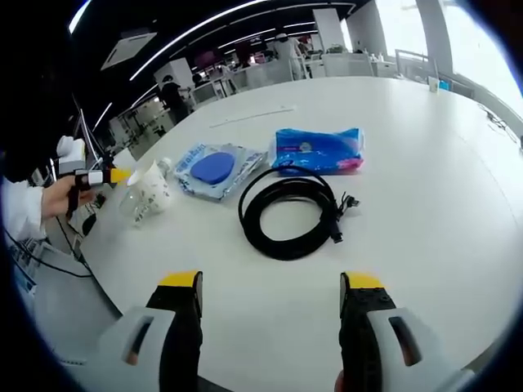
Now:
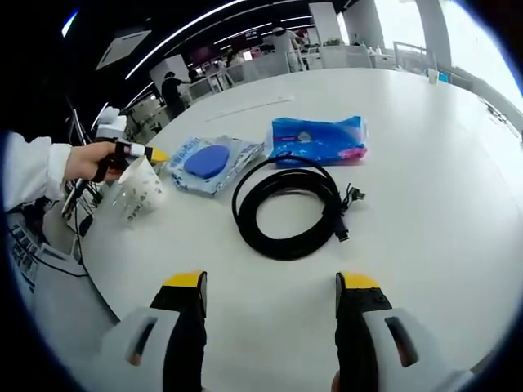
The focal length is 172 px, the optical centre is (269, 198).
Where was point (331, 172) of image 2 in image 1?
[329, 181]
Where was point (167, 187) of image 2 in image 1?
[175, 191]
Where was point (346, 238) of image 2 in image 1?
[340, 240]
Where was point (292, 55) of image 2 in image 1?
[296, 62]
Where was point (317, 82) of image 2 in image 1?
[319, 90]
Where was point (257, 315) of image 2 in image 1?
[260, 309]
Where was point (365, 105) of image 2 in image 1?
[366, 115]
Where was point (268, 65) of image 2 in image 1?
[271, 72]
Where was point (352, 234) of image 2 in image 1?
[346, 237]
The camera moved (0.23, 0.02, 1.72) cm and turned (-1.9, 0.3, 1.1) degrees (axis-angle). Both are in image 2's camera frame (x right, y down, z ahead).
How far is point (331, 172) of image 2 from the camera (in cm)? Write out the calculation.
Same point in image 1: (329, 181)
Lens distortion: small
Without the rotation = (329, 181) rotated by (1.9, -0.3, -1.1) degrees = (328, 174)
Disparity in x = 328 - 331 = -3 px, too small to triangulate
Estimated depth ≈ 19.5 cm
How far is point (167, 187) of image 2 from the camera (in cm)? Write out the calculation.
Same point in image 1: (175, 191)
Lens distortion: too large to triangulate
Estimated depth ≈ 29.0 cm
